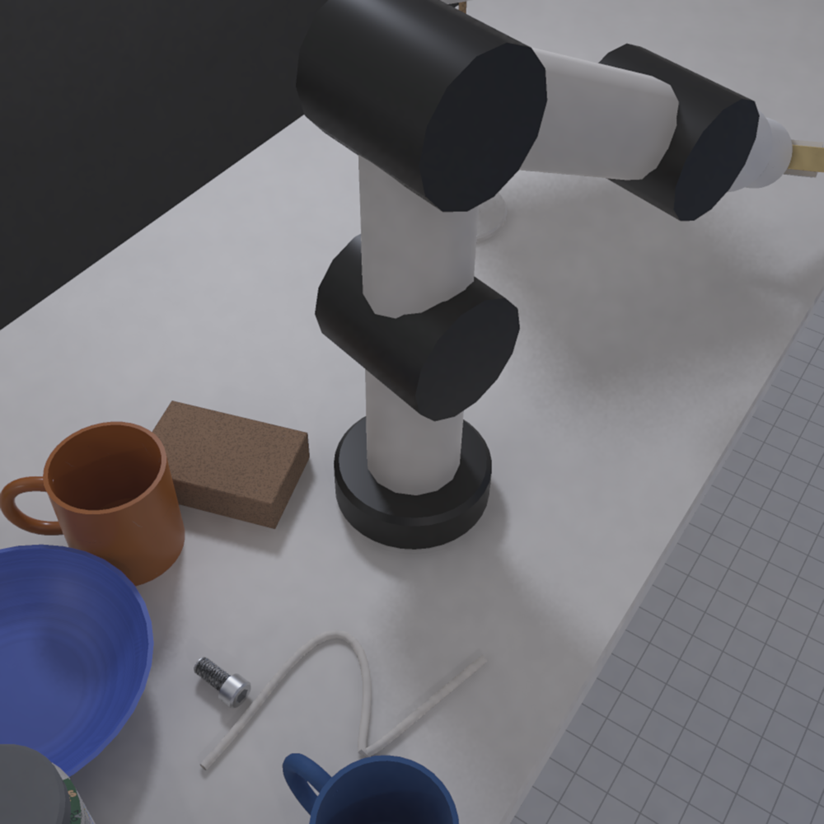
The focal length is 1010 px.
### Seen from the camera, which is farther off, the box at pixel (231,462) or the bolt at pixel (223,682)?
box

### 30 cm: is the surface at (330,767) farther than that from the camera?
Yes

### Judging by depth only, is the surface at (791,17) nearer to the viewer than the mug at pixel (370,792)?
No

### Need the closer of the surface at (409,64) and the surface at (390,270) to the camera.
surface at (409,64)

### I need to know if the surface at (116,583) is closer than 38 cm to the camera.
No

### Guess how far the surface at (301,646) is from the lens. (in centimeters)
64.9

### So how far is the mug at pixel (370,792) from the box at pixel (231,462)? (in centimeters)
26.6

